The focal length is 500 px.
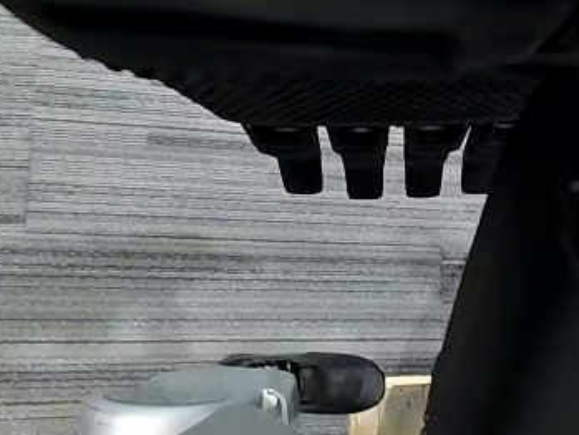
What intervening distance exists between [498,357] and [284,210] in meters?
0.586

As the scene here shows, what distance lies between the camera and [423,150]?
0.428 feet

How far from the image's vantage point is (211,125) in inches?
26.39

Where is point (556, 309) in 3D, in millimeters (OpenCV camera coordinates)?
(27, 9, 46)

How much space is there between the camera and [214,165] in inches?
25.88

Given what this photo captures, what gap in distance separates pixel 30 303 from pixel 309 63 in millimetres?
647

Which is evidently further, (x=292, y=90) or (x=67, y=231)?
(x=67, y=231)

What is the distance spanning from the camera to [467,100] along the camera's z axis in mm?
75

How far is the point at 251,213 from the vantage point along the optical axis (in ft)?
2.099

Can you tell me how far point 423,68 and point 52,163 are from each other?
67.3 centimetres

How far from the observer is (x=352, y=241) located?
24.56 inches

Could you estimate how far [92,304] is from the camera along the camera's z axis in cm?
62.7

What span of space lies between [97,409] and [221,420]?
151 mm

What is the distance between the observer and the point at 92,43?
0.066m

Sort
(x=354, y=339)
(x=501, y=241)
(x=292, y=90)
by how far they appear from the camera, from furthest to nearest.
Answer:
(x=354, y=339)
(x=292, y=90)
(x=501, y=241)

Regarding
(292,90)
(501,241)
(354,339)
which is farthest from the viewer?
(354,339)

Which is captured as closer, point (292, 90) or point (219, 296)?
point (292, 90)

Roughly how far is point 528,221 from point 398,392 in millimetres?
574

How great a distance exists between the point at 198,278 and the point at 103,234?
0.386 ft

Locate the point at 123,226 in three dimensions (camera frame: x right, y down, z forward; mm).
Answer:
(-187, 14, 645)

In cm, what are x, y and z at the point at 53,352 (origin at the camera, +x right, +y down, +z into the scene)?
(-25.5, 15.3, 61.8)

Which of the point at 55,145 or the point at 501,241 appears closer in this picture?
the point at 501,241

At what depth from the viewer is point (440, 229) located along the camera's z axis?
0.622m
